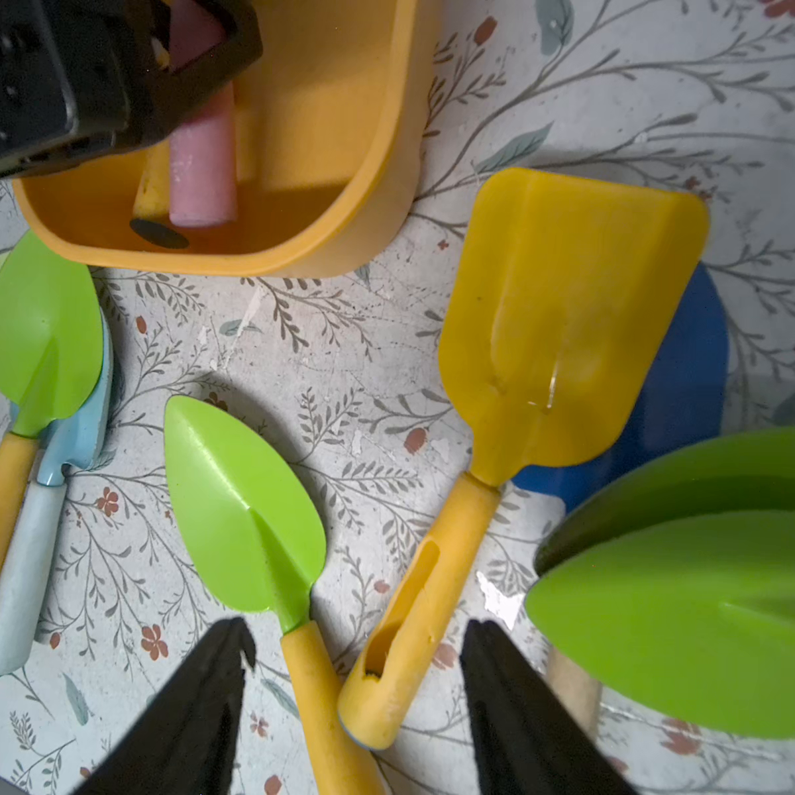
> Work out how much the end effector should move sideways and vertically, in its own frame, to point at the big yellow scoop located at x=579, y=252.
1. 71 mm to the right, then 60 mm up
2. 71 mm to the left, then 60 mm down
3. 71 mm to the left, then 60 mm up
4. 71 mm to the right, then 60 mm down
1
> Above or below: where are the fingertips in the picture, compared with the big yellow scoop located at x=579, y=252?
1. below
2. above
1
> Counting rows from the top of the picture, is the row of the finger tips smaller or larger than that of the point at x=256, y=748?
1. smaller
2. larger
1
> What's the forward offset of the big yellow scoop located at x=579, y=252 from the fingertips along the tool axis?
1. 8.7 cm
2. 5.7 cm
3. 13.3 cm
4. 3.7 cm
1
